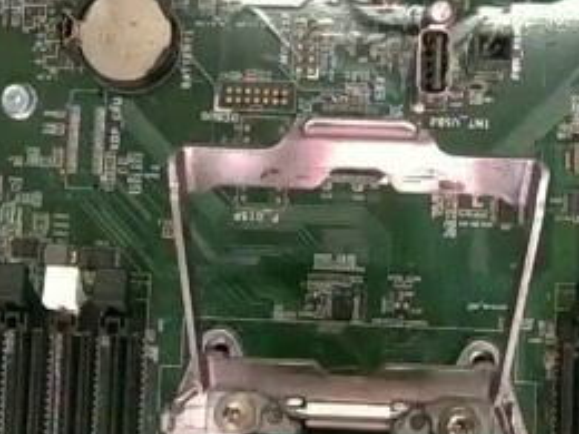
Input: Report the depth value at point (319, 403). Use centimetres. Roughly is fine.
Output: 18 centimetres
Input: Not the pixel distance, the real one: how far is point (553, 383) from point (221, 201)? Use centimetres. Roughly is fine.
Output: 8 centimetres
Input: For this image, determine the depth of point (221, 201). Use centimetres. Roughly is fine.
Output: 19 centimetres
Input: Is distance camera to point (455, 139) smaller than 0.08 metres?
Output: nope
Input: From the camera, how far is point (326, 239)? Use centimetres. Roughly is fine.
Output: 19 centimetres
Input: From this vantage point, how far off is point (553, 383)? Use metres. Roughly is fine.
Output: 0.18 metres
